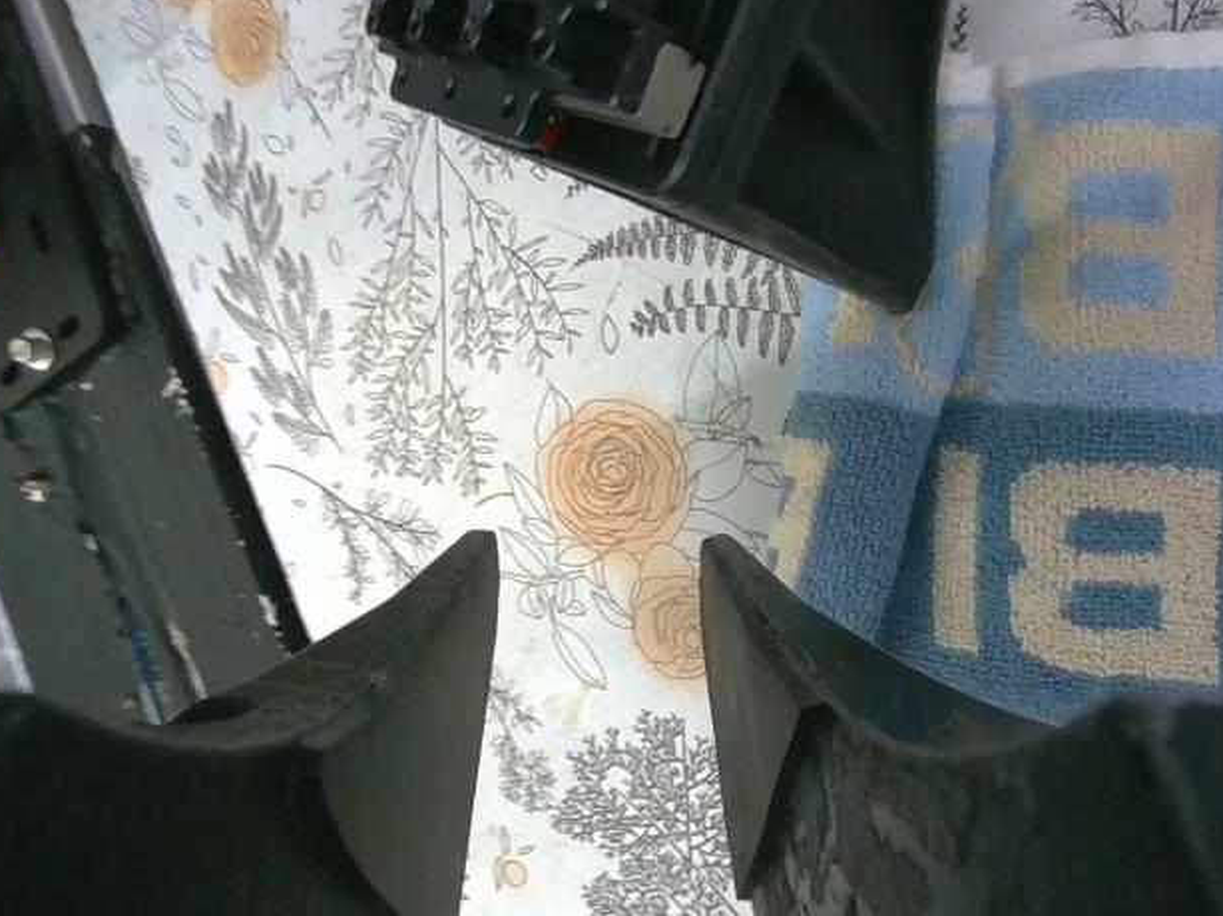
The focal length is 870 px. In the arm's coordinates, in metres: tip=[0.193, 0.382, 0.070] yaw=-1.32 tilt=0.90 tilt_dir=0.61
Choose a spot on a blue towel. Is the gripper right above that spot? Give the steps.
Blue towel: pixel (1112, 506)
Where the gripper would land: (710, 505)
Gap right in the picture: about 0.083 m
Gap up in the picture: about 0.007 m
Picture right, in the arm's axes = (cos(yaw), sin(yaw)) = (cos(-1.32), sin(-1.32)) = (0.248, -0.969)
Picture up, in the arm's axes = (-sin(yaw), cos(yaw)) = (0.969, 0.248)
Move = gap right * picture right + gap up * picture up = 0.083 * (0.248, -0.969) + 0.007 * (0.969, 0.248) = (0.027, -0.079) m
New position = tip + move = (0.193, 0.382) + (0.027, -0.079) = (0.220, 0.303) m
Distance to move = sqrt(0.027^2 + (-0.079)^2) = 0.083 m
Lined up (within 0.02 m)? 0.083 >= 0.02, so no
